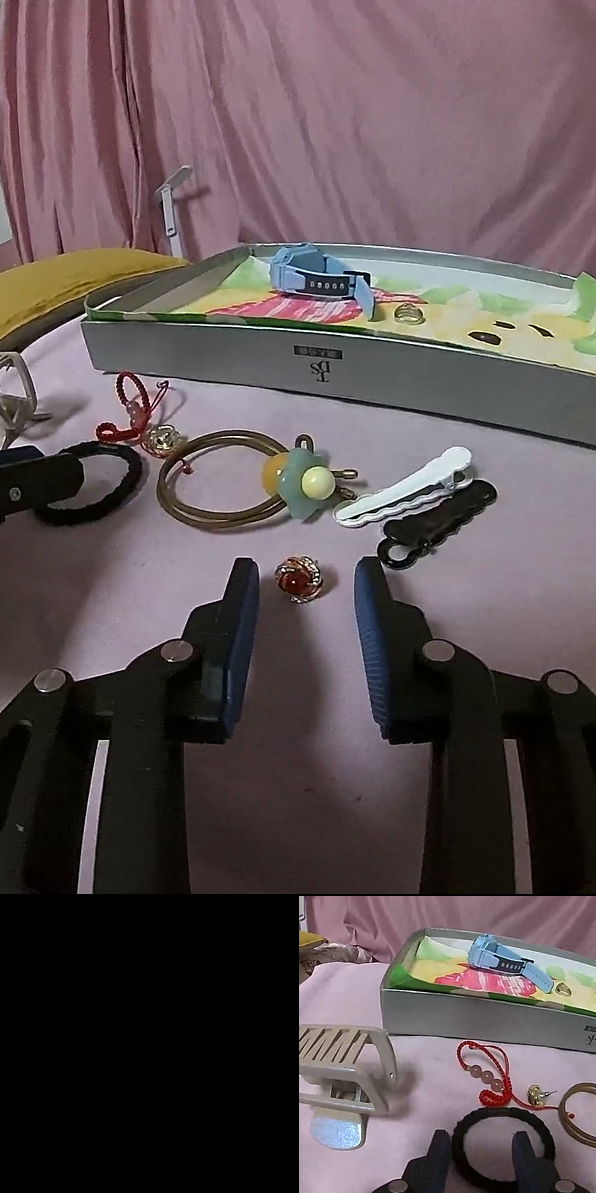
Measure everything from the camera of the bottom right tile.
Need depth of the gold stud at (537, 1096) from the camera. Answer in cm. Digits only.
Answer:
14.7
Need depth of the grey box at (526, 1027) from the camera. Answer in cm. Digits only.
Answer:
18.1
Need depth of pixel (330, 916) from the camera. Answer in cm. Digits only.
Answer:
106.8
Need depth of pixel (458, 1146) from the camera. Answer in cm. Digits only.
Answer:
12.1
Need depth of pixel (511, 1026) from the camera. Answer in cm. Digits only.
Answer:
18.2
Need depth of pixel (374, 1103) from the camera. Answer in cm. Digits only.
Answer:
10.8
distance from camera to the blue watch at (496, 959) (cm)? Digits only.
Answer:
28.7
